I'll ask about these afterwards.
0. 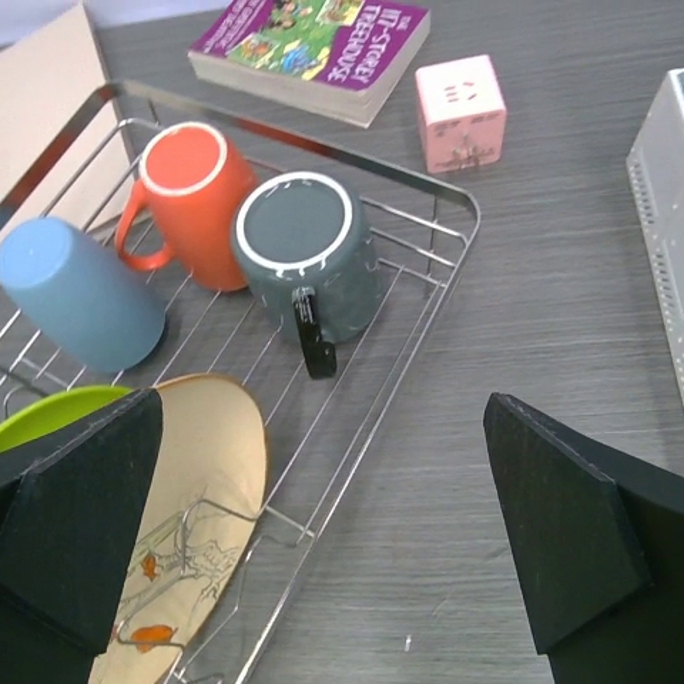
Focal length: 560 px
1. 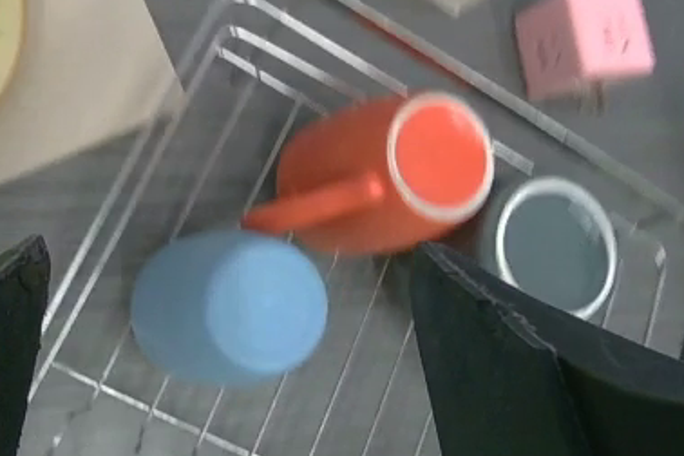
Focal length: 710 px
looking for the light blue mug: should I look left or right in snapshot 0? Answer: Left.
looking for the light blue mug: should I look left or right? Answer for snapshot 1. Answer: Left.
